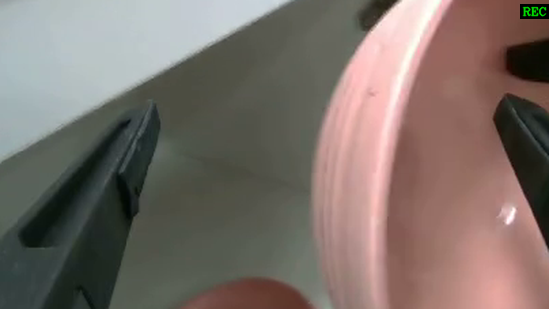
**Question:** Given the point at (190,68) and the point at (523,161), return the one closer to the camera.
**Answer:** Comparing the point at (190,68) with the point at (523,161), the nearer to the camera is the point at (523,161).

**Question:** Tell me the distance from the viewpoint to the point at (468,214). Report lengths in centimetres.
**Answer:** In this image, the depth of the point at (468,214) is roughly 17.0 cm.

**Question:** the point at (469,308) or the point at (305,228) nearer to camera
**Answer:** Between the point at (469,308) and the point at (305,228), the one more in the foreground is the point at (469,308).

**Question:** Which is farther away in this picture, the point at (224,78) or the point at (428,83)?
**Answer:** Seen from the camera, of the point at (224,78) and the point at (428,83) the further one is the point at (224,78).

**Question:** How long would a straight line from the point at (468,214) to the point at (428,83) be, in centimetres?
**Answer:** Measured in 3D, the distance from the point at (468,214) to the point at (428,83) is 5.5 cm.

